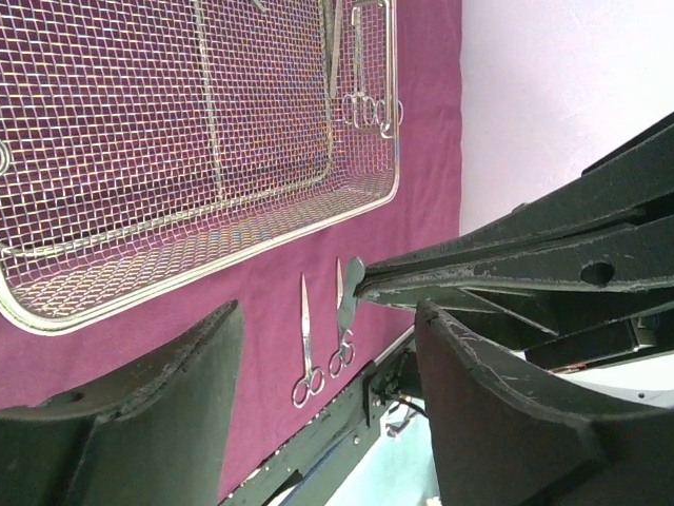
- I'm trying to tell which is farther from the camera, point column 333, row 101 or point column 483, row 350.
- Point column 333, row 101
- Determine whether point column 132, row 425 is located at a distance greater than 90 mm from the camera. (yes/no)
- No
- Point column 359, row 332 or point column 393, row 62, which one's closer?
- Point column 393, row 62
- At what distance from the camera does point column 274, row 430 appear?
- Roughly 422 mm
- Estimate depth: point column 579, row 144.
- Roughly 733 mm
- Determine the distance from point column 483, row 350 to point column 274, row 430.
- Roughly 366 mm
